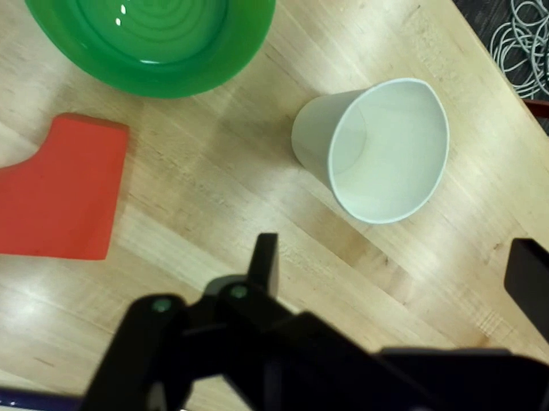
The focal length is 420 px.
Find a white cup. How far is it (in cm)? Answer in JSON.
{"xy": [374, 152], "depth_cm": 29.7}
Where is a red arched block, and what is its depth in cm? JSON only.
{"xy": [60, 194], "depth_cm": 22.4}
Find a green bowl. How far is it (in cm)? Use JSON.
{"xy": [156, 51], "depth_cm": 25.3}
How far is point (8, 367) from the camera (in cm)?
27.2
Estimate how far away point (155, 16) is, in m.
0.249
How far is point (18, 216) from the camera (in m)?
0.221
